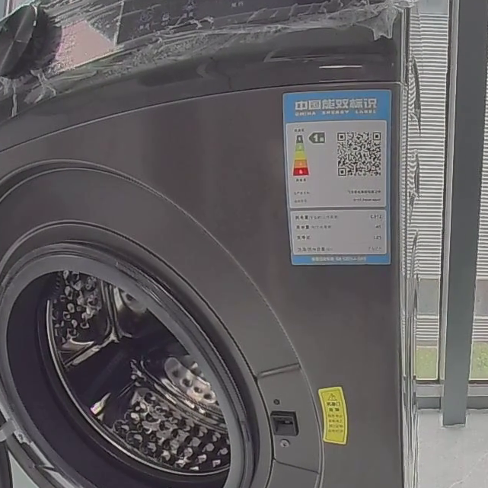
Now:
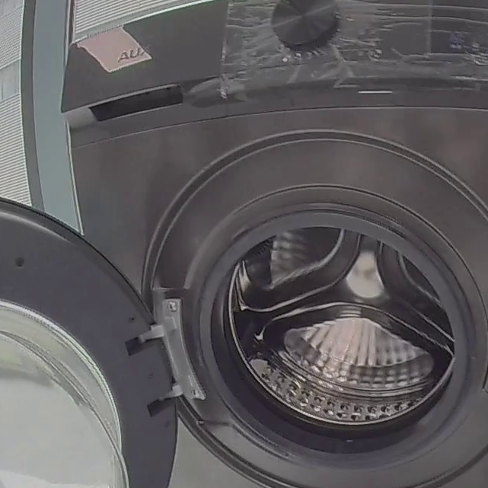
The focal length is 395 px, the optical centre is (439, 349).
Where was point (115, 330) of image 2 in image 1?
out of view
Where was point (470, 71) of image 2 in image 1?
[160, 54]
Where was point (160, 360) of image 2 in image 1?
out of view
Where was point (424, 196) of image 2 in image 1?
[144, 224]
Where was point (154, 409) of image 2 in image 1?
out of view
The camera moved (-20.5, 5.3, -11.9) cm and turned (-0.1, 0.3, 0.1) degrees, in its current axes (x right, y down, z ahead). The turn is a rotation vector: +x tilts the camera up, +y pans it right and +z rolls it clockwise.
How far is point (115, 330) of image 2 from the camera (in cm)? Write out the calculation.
In image 1: out of view, so can't triangulate
Depth by eye ~ 33.0 cm
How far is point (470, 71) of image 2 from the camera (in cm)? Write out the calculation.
In image 1: (160, 54)
Lens distortion: too large to triangulate
Depth by eye ~ 29.8 cm
